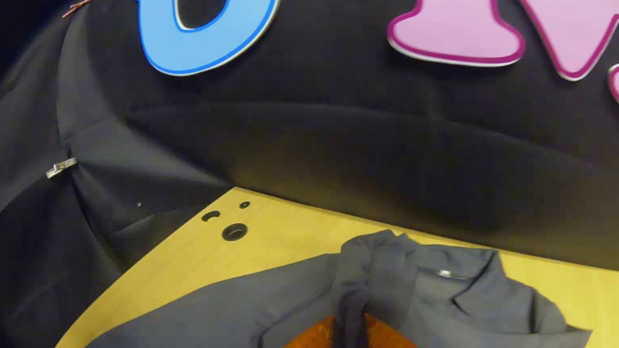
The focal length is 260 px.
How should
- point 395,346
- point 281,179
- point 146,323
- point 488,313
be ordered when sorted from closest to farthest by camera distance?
1. point 395,346
2. point 488,313
3. point 146,323
4. point 281,179

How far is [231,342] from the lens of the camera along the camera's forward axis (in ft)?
0.836

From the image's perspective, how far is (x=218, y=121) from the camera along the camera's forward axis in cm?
39.1

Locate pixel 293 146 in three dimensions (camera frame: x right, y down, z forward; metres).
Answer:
(-0.025, -0.048, 0.387)

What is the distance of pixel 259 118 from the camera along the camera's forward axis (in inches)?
14.29

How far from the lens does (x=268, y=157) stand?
0.434 meters

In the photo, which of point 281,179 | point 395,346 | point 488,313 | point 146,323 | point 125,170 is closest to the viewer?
point 395,346

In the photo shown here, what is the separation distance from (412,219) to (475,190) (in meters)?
0.135

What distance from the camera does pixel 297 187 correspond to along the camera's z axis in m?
0.473

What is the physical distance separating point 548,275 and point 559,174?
216 mm

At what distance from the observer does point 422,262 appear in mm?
326

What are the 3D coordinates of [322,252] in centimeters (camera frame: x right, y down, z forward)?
(2.0, 14.4, 40.0)

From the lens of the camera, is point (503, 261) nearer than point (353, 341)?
No

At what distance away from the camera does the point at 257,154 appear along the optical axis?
436 mm

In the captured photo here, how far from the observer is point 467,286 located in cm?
27.1

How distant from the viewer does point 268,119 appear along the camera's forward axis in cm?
35.9

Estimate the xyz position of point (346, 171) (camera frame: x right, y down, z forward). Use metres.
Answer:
(0.055, -0.005, 0.382)

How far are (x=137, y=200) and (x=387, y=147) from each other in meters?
0.679

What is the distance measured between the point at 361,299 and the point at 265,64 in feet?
0.982

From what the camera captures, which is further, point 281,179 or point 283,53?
point 281,179

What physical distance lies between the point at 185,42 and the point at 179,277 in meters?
0.421

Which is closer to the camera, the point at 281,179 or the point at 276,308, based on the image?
the point at 276,308

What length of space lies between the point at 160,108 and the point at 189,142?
10.3cm
